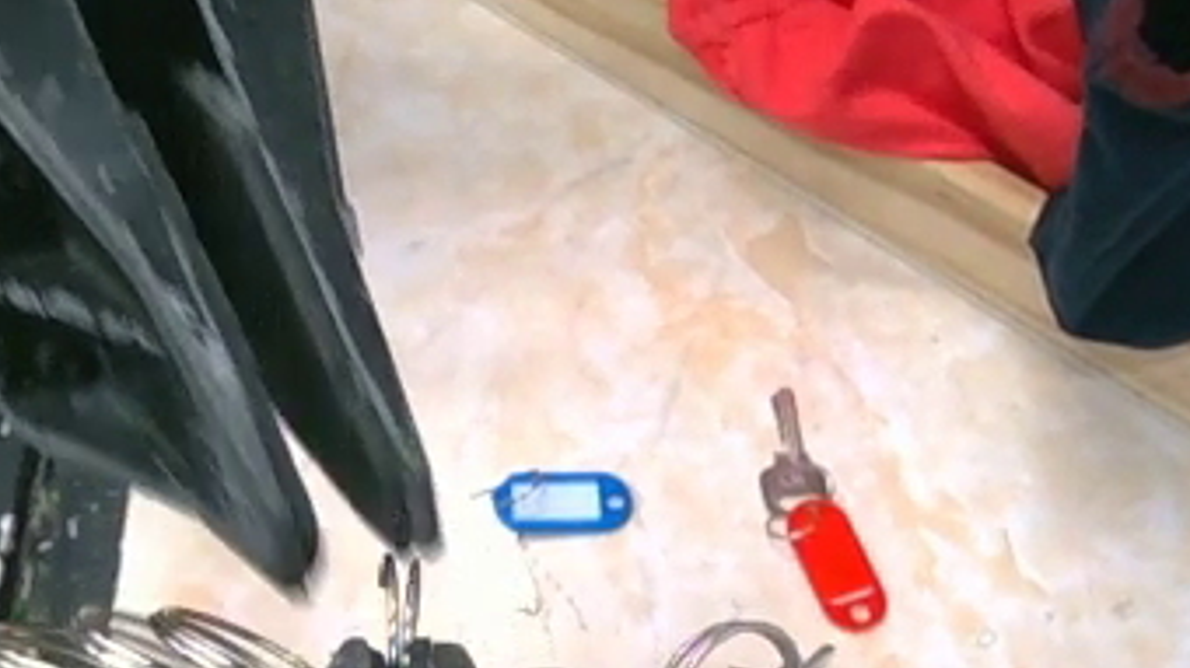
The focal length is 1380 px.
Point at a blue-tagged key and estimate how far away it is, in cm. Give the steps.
Position in the image: (544, 505)
Edge pixels: (495, 503), (631, 503)
Span in the image = 631 - 495 = 136 px
Physical span ≈ 4.7 cm
Distance from the camera = focal length * physical span / span in the image = 1380 * 4.7 / 136 = 47.7 cm
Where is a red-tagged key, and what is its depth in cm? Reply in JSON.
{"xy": [792, 487], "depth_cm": 47.4}
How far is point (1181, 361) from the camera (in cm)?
45.4
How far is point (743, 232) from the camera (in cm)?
53.4
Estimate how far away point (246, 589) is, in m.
0.47
